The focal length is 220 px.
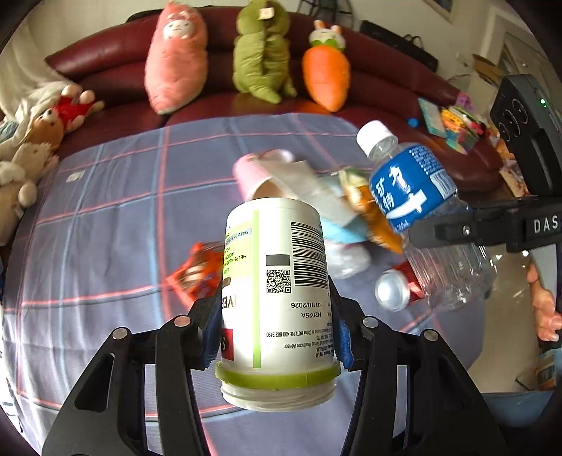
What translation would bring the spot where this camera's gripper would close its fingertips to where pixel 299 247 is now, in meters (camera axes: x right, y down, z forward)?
(0.010, -0.027, -0.043)

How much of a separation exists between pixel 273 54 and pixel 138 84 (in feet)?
1.993

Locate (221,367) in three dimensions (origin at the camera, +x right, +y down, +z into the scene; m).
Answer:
(-0.022, 0.058, 0.074)

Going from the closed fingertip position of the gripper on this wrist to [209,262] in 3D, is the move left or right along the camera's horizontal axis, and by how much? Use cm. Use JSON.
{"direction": "left", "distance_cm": 6.4}

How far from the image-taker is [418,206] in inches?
4.61

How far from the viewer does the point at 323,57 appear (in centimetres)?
72.3

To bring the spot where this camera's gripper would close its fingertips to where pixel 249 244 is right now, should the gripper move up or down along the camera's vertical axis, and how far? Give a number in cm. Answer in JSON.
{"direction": "up", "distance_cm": 2.8}

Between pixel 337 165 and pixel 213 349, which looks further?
pixel 337 165

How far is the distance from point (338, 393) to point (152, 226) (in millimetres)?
317

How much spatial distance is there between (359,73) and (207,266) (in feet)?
4.086

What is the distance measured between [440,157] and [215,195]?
1080 mm

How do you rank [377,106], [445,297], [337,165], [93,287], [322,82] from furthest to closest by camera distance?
1. [377,106]
2. [322,82]
3. [337,165]
4. [93,287]
5. [445,297]

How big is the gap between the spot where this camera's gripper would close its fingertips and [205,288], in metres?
0.099

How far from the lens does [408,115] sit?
1.091m

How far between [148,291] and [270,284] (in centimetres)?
21.0

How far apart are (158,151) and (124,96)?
0.693 m

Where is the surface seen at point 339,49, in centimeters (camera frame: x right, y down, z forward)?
(31.6, -86.6, 74.1)

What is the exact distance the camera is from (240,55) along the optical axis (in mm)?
640

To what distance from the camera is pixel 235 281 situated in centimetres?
8.4

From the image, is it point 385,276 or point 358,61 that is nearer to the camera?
point 385,276

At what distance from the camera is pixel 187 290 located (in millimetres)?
196

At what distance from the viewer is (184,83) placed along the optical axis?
625mm

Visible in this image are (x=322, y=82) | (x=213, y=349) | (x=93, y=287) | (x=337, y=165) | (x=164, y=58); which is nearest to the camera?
(x=213, y=349)

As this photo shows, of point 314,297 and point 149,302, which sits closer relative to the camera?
point 314,297

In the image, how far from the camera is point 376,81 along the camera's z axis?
3.070 ft

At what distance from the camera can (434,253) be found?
0.381 feet

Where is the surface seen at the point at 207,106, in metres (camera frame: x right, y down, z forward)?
(-0.240, -0.436, 0.660)
